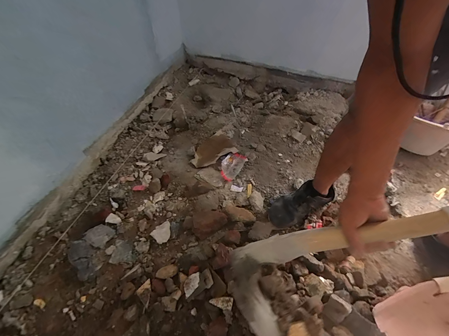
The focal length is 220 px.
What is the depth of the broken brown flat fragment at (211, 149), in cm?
97.3
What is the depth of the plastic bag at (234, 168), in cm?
92.3
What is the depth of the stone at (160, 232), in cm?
75.0
